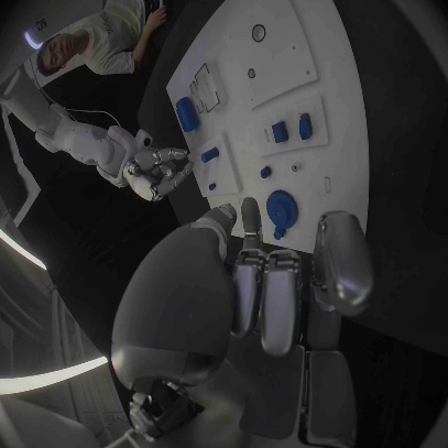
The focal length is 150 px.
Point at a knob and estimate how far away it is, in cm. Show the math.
Pixel: (281, 210)
Edges: (269, 217), (298, 209)
Span in the image = sqrt((298 - 269)^2 + (217 - 209)^2) = 30 px
Physical span: about 5.3 cm
Depth = focal length * physical span / span in the image = 150 * 5.3 / 30 = 26.5 cm
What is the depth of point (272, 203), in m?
0.26
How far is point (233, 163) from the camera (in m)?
0.29
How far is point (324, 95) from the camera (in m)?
0.13
